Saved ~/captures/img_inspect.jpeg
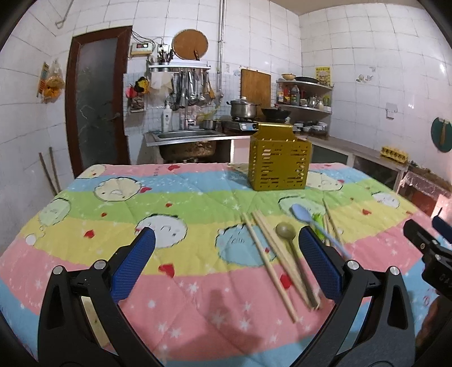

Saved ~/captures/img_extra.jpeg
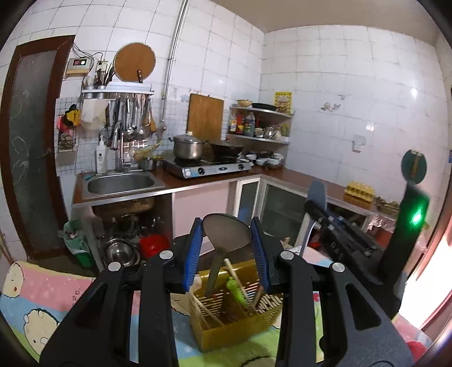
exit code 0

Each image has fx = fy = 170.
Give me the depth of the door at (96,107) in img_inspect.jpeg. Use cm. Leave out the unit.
117.0
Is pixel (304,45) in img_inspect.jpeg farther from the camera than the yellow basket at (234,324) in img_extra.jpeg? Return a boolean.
True
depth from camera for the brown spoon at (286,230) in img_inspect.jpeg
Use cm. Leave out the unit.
27.2
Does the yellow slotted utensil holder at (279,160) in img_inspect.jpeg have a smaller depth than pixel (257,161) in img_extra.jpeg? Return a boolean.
True
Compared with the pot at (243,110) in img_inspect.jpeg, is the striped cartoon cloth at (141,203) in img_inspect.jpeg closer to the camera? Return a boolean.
True
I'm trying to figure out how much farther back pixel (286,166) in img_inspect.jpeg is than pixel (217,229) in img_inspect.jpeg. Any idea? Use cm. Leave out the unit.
13.1
